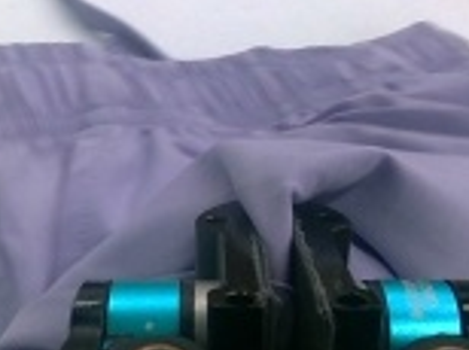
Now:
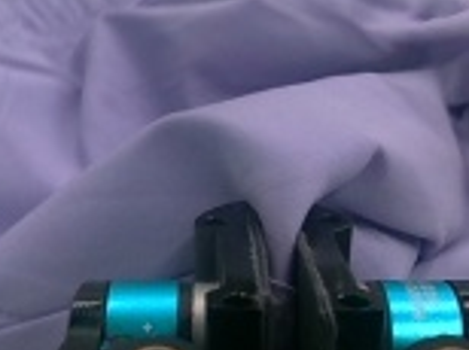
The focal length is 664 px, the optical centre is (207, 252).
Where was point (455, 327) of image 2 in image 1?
on the gripper
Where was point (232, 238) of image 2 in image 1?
on the gripper
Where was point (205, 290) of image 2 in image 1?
on the gripper
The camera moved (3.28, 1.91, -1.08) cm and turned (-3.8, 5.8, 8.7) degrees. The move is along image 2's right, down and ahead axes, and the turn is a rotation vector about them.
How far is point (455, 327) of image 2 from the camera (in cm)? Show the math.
In image 1: it moves with the camera, so can't triangulate
Estimated depth: about 8.5 cm
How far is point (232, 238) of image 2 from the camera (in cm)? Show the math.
In image 1: it moves with the camera, so can't triangulate
Estimated depth: about 9.8 cm
